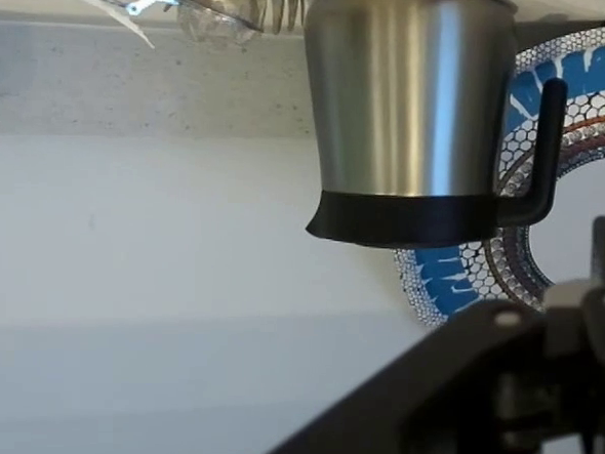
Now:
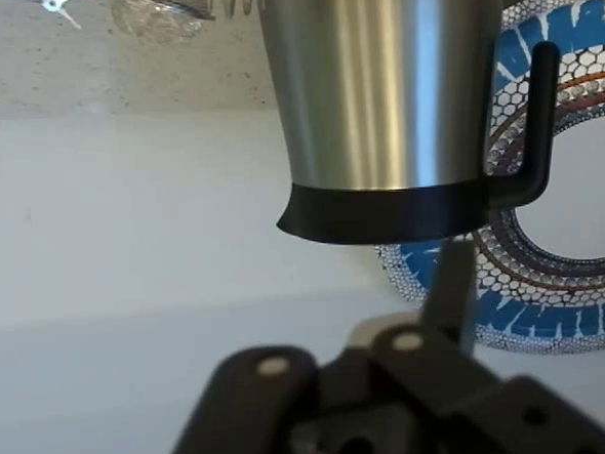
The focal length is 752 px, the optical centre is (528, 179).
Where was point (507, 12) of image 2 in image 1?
[524, 54]
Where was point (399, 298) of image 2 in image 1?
[417, 322]
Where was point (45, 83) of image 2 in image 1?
[119, 104]
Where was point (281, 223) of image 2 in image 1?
[309, 227]
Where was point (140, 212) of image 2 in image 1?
[189, 225]
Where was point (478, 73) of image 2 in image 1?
[490, 97]
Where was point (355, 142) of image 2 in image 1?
[379, 153]
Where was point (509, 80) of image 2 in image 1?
[525, 117]
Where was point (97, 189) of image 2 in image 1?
[154, 201]
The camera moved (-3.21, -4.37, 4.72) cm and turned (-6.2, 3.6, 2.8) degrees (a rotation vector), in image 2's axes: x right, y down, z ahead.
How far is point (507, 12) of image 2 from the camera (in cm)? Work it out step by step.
Match in image 1: (524, 54)
Lens distortion: small
Without the rotation = (524, 54) rotated by (6.2, -3.6, -2.8) degrees = (468, -30)
Disparity in y = -30 − 12 = -42 px
Pixels from centre = -30 − 179 = -209 px
Depth = (focal length × move down − pixels from centre × move ahead) / disparity = (752 × (-4.37) − (-209) × 4.72) / (-42) = (-3286.24 − (-986.48)) / (-42) = -2299.76 / (-42) = 54.8 cm
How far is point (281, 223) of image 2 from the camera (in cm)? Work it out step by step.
Match in image 1: (309, 227)
Lens distortion: small
Without the rotation = (309, 227) rotated by (6.2, -3.6, -2.8) degrees = (258, 158)
Disparity in y = 158 − 223 = -65 px
Pixels from centre = 158 − 179 = -21 px
Depth = (focal length × move down − pixels from centre × move ahead) / disparity = (752 × (-4.37) − (-21) × 4.72) / (-65) = (-3286.24 − (-99.12)) / (-65) = -3187.12 / (-65) = 49.0 cm
